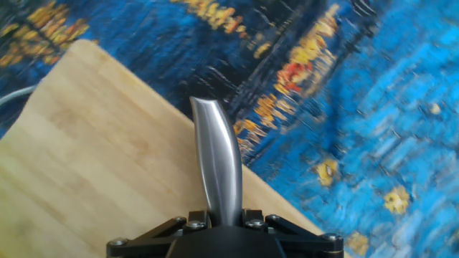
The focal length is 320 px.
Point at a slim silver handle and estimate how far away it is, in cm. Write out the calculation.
Pixel: (217, 147)
Edges: (199, 163), (240, 158)
Size in the image = sqrt((240 - 199)**2 + (163 - 158)**2) = 41 px
Physical size ~ 2.2 cm
Depth = focal length * physical size / size in the image = 320 * 2.2 / 41 = 17.2 cm
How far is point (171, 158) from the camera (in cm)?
28.6
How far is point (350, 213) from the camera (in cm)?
29.8
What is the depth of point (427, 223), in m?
0.298
